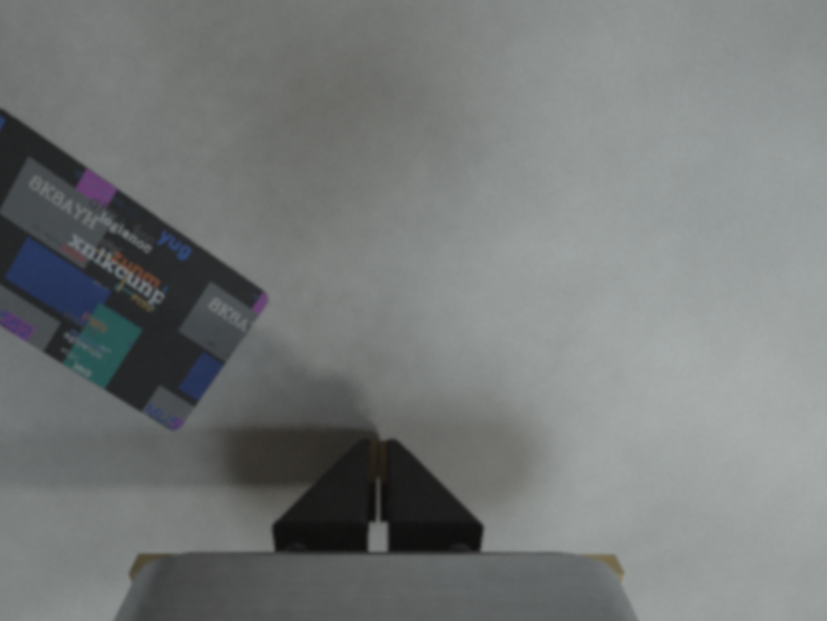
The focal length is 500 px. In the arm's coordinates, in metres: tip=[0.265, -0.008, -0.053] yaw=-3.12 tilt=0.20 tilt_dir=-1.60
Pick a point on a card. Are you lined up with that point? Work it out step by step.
Card: pixel (85, 273)
Going straight down, the gripper lands at: (378, 454)
Gap right in the picture ≈ -0.084 m
Gap up in the picture ≈ 0.058 m
Picture right, in the arm's axes = (cos(yaw), sin(yaw)) = (cos(-3.12), sin(-3.12)) = (-1.000, -0.022)
Picture up, in the arm's axes = (-sin(yaw), cos(yaw)) = (0.022, -1.000)
Move = gap right × picture right + gap up × picture up = -0.084 × (-1.000, -0.022) + 0.058 × (0.022, -1.000) = (0.085, -0.056) m
Goal = tip + move = (0.265, -0.008) + (0.085, -0.056) = (0.350, -0.064) m
Distance to move = √(0.085² + (-0.056)²) = 0.102 m
Lined up (within 0.02 m)? 0.102 ≥ 0.02, so no
